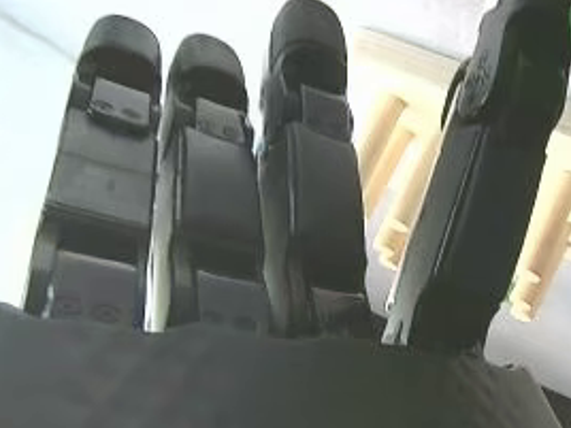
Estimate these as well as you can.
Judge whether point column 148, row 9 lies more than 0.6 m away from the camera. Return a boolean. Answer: false
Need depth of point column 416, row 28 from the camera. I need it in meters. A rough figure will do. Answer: 0.22
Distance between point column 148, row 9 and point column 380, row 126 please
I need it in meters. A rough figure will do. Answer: 0.12
